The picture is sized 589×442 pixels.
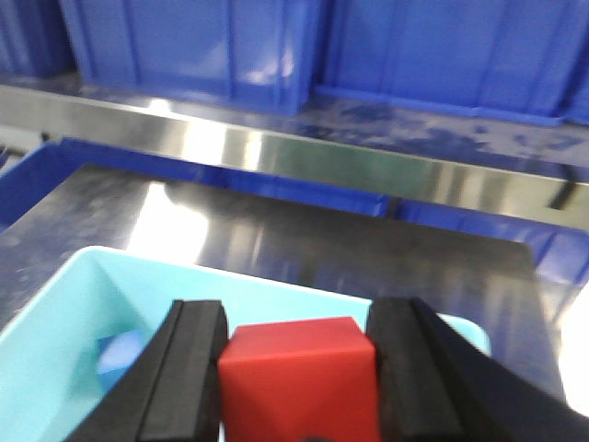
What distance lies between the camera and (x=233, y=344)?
105 mm

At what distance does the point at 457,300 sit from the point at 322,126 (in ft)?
0.846

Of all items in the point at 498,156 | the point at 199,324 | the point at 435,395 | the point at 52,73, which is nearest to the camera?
the point at 435,395

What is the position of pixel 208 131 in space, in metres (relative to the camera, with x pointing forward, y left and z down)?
(0.555, 0.104, -0.090)

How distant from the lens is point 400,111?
2.119ft

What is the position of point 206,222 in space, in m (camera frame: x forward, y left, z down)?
(0.560, 0.108, 0.021)

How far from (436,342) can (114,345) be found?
0.342 metres

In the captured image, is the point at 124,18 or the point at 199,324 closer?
the point at 199,324

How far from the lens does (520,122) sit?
0.638 m

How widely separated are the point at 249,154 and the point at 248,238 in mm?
104

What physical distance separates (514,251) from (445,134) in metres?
0.165

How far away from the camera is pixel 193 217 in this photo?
0.565 meters

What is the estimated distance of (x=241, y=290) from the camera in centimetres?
35.9

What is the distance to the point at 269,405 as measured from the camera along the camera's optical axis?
96 mm

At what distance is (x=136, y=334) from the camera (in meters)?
0.379

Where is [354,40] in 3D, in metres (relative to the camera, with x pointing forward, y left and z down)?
(0.636, -0.084, -0.228)

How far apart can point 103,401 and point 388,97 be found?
2.087 ft

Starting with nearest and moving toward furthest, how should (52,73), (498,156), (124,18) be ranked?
1. (498,156)
2. (124,18)
3. (52,73)

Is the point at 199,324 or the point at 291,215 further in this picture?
the point at 291,215

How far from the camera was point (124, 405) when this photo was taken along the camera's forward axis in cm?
7.5

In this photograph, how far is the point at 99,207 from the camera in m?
0.571

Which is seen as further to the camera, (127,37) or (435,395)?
(127,37)

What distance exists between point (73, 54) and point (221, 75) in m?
0.265
